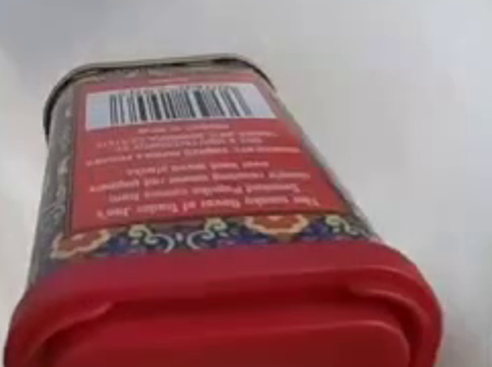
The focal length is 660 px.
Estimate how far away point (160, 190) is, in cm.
8.1
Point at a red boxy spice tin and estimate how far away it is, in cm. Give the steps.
Position in the image: (223, 341)
Endpoints: (6, 354), (440, 334)
Span in the image = √((440 - 6)² + (354 - 334)²) = 434 px
Real span ≈ 4.5 cm
Distance = focal length × real span / span in the image = 660 × 4.5 / 434 = 6.8 cm
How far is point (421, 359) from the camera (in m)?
0.071
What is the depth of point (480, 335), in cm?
32.0
